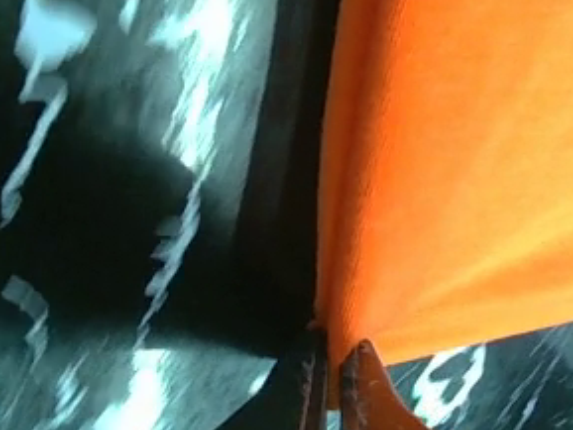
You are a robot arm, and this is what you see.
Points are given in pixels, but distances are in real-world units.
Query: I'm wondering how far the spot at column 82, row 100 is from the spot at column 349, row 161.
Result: 43 mm
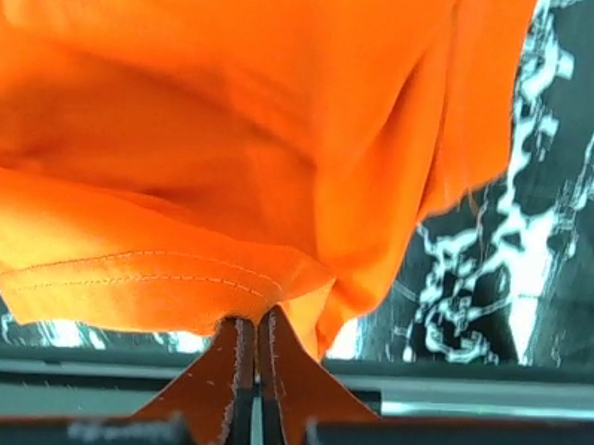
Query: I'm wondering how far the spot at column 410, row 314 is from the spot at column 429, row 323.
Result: 13 mm
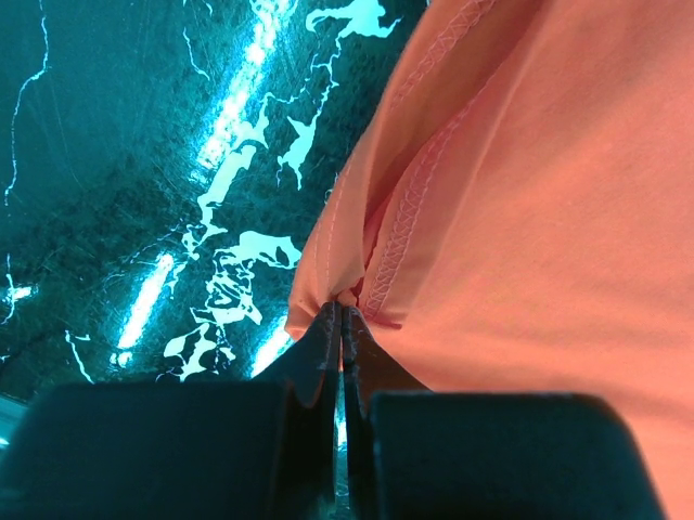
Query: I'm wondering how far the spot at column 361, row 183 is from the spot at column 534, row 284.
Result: 72 mm
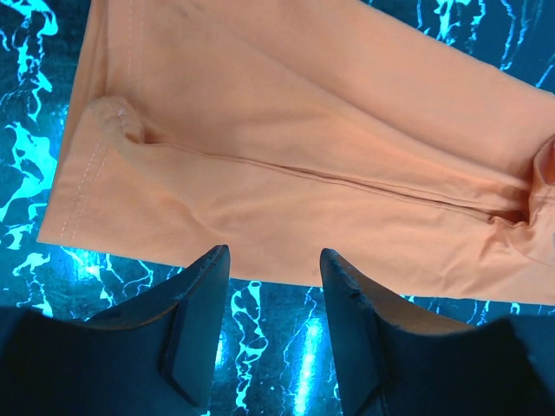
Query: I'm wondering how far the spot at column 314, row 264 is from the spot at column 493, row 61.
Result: 221 mm
